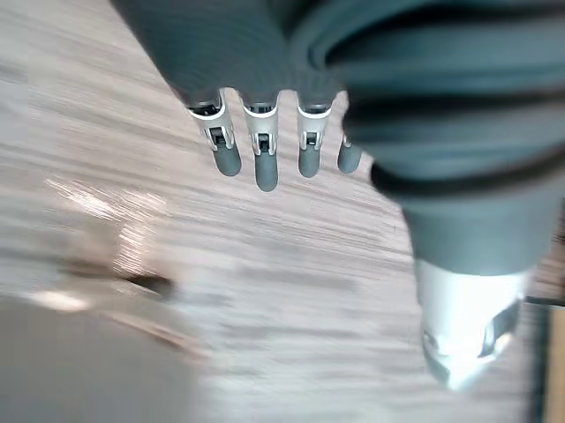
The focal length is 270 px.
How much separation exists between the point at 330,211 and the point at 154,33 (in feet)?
2.03

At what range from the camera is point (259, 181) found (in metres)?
0.18

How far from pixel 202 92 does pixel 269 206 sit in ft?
1.66

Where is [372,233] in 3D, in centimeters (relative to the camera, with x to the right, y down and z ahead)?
(22.6, 4.0, 71.7)

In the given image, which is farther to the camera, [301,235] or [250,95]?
[301,235]

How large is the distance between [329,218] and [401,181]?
1.987ft

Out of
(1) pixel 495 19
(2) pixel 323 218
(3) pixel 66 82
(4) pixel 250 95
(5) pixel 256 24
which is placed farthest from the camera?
(2) pixel 323 218

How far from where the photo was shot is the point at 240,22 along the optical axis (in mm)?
61

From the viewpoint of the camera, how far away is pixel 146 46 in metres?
0.07

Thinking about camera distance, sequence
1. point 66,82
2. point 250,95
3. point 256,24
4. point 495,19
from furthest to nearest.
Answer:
point 66,82 > point 250,95 > point 256,24 > point 495,19

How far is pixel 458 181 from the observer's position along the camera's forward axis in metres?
0.05

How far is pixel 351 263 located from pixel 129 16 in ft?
2.23

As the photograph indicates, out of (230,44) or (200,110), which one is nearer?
(230,44)

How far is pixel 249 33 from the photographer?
6.4 cm

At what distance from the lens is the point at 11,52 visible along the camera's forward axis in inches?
17.21

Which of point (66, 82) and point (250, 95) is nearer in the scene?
point (250, 95)

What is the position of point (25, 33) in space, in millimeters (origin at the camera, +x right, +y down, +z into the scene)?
(-457, -321, 446)

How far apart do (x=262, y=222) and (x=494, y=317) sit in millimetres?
523

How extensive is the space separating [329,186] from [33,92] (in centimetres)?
59.6

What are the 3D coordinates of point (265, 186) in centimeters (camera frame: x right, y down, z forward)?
(-1.7, -2.3, 18.5)

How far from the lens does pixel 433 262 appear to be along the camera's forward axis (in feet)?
0.24

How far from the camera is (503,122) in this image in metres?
0.04

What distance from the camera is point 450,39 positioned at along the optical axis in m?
0.04
